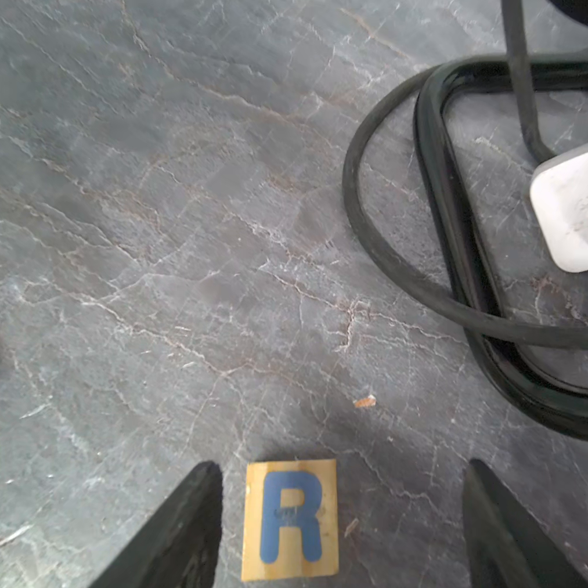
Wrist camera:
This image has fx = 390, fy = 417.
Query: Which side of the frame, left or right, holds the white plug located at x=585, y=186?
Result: right
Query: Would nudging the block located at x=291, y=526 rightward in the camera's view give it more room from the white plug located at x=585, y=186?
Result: no
